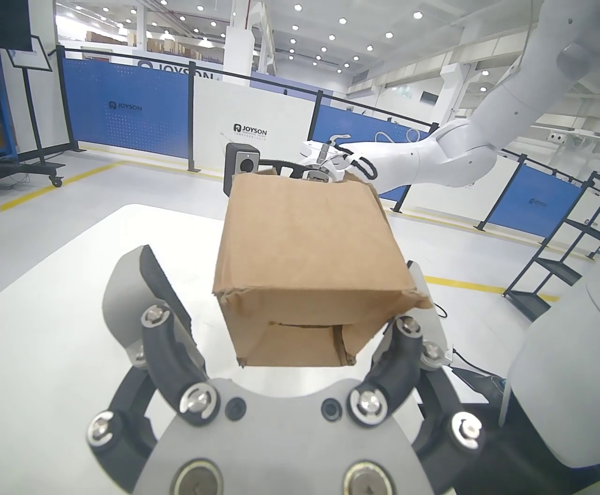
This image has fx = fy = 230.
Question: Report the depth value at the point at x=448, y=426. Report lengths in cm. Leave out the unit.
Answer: 6.1

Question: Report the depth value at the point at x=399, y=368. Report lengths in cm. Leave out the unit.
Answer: 7.3

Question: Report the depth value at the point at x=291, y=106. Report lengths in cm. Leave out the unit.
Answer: 247.2

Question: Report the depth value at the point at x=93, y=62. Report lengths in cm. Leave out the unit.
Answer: 219.3

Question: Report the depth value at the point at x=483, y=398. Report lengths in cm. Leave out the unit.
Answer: 57.4

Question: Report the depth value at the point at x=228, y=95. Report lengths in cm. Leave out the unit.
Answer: 241.4

